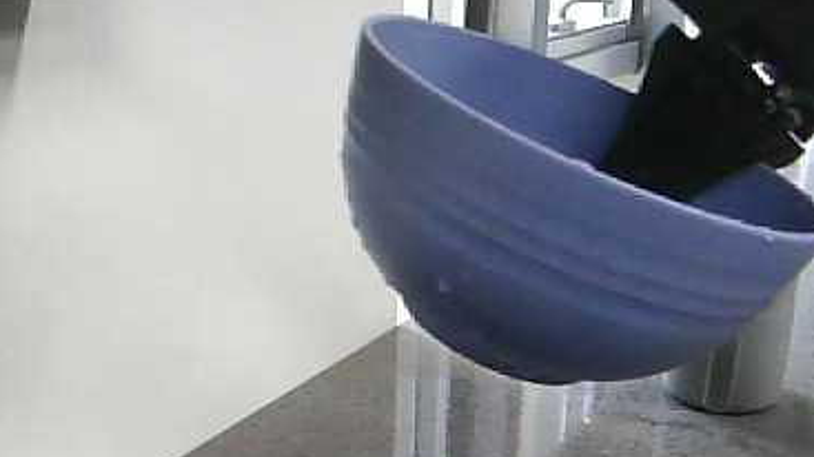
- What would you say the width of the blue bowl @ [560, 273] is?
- 0.13 metres
